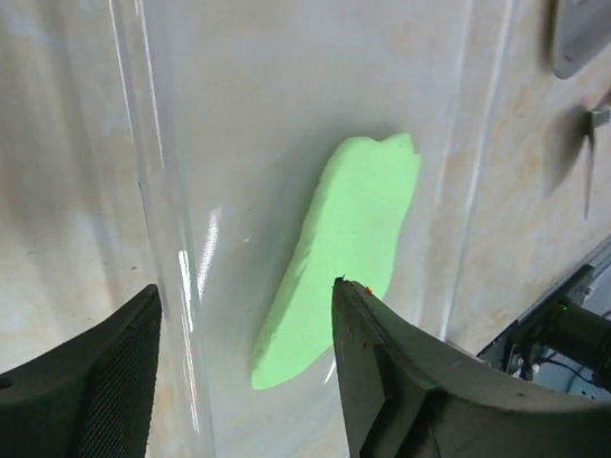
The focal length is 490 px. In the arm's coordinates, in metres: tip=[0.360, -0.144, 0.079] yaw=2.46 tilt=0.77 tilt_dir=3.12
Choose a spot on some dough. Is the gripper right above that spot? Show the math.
Dough: at (344, 254)
Going straight down, the gripper lands at: (160, 228)
Gap right in the image ≈ 0.102 m
Gap up in the image ≈ -0.040 m
Image right, in the arm's axes = (cos(yaw), sin(yaw)) = (cos(2.46), sin(2.46)) = (-0.777, 0.630)
Image up, in the arm's axes = (-sin(yaw), cos(yaw)) = (-0.630, -0.777)
Move = gap right × image right + gap up × image up = 0.102 × (-0.777, 0.630) + (-0.040) × (-0.630, -0.777) = (-0.054, 0.095) m
Goal = tip + move = (0.360, -0.144) + (-0.054, 0.095) = (0.306, -0.049) m
Distance to move = √((-0.054)² + 0.095²) = 0.109 m
Lined up (within 0.02 m)? 0.109 ≥ 0.02, so no
